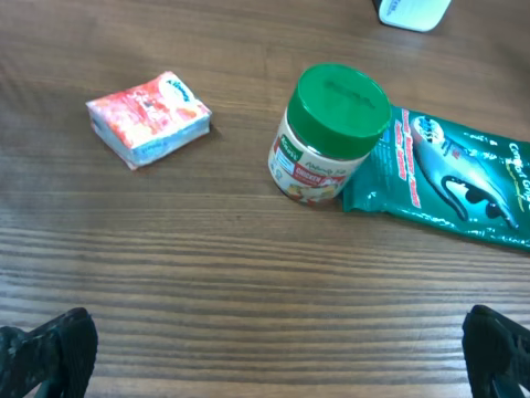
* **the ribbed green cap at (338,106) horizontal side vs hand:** Right
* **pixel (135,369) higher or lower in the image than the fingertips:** Lower
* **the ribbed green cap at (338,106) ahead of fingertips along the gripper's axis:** 15.8 cm
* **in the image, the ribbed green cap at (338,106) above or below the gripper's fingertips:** Above
